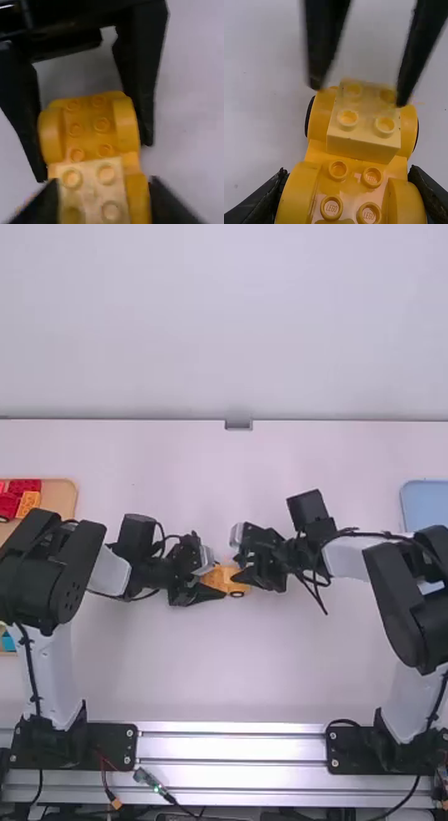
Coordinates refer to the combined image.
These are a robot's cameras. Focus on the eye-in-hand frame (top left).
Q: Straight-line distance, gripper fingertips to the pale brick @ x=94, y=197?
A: It measures 1.1cm.
